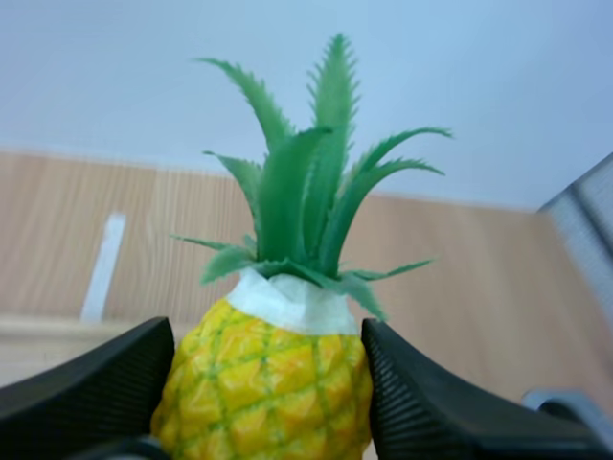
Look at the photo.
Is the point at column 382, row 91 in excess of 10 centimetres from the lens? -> yes
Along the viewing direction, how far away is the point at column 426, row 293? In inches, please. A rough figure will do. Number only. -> 13
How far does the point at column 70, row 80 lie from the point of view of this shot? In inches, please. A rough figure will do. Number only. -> 10
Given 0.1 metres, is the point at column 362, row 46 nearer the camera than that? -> no
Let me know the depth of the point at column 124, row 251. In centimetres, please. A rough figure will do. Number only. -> 29
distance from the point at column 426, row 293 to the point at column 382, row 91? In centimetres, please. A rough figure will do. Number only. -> 18
